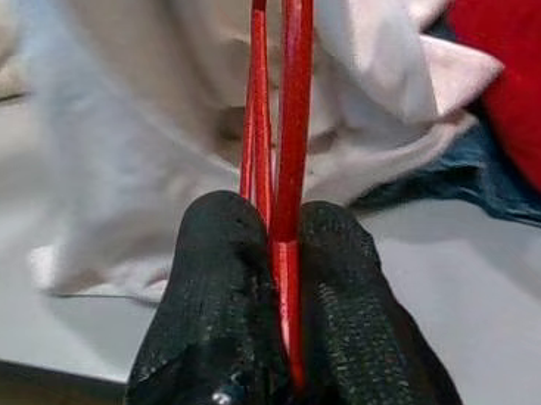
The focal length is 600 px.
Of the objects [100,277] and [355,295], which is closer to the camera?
[355,295]

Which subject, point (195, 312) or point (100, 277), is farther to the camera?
point (100, 277)

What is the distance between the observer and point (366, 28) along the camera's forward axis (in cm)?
23.4

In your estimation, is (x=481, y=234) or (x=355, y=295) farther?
(x=481, y=234)

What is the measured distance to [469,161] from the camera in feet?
0.945

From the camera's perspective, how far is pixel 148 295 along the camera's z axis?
0.279m

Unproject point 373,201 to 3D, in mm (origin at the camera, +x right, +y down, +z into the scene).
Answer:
(52, -1, 308)

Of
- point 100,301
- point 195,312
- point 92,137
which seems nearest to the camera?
point 195,312

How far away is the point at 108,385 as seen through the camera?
251mm

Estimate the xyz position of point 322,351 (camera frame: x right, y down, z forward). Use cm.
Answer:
(0.5, 1.6, 6.4)

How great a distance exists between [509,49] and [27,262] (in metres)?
0.277

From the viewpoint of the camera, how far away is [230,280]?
0.067 meters

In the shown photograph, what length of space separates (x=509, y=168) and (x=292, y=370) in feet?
0.814

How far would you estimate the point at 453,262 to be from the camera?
264mm

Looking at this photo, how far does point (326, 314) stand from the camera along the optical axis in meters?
0.067

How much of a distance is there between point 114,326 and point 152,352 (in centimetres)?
22.5

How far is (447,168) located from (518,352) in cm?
9.7

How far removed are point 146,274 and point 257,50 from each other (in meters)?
0.145

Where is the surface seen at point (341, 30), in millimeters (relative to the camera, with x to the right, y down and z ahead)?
(27, -66, 226)

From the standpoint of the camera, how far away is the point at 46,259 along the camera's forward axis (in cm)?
31.8

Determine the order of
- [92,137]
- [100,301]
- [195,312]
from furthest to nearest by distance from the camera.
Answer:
[100,301]
[92,137]
[195,312]

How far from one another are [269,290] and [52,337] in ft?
0.790

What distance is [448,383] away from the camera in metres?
0.065
